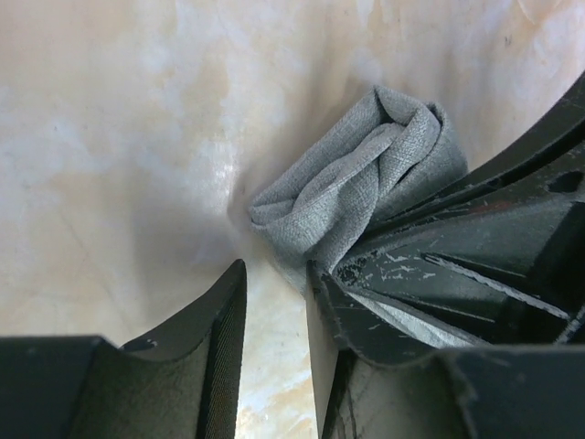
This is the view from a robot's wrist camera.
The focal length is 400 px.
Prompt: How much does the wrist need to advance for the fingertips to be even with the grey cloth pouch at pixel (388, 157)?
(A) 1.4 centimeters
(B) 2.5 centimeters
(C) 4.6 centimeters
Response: B

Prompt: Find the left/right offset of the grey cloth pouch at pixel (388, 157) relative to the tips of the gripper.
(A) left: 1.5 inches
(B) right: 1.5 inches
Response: B

